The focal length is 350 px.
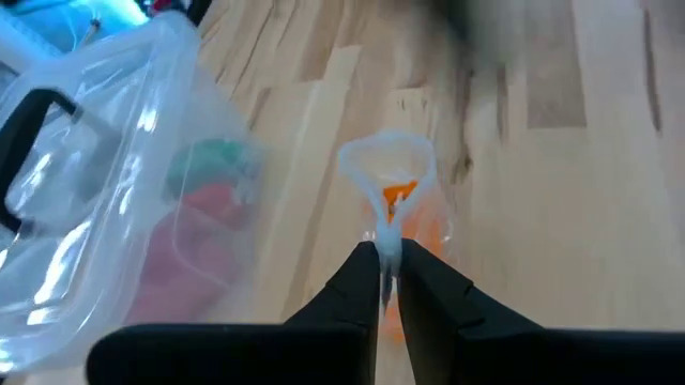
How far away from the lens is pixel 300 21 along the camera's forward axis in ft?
1.64

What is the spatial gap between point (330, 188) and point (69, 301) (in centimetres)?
22.0

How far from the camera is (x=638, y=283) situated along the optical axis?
233mm

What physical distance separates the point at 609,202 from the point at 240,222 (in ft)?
1.03

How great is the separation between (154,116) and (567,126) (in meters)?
0.33

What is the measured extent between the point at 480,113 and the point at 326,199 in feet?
0.56

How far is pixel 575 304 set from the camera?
0.24 m

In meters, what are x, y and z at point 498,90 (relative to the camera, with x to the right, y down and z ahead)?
(0.150, -0.104, 0.338)

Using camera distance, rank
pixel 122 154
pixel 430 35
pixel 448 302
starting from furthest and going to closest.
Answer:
pixel 430 35
pixel 122 154
pixel 448 302

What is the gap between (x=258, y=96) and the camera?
448 millimetres

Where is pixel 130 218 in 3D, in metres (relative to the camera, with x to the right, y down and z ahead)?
(-0.121, 0.013, 0.192)

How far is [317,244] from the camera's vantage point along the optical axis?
0.32 metres

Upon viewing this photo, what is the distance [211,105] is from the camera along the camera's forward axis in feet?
1.05

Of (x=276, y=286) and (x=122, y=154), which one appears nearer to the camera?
(x=122, y=154)

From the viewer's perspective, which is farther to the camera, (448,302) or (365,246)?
(365,246)

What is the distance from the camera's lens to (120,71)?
285 millimetres

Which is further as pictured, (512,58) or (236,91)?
(236,91)

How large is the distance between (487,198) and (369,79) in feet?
0.65

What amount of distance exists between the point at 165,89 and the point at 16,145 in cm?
9.2

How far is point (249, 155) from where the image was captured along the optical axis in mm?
377

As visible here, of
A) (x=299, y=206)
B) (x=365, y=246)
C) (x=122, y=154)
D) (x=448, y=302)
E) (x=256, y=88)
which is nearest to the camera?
(x=448, y=302)

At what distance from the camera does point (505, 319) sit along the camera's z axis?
59 mm

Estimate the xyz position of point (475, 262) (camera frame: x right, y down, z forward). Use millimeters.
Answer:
(102, 52, 272)
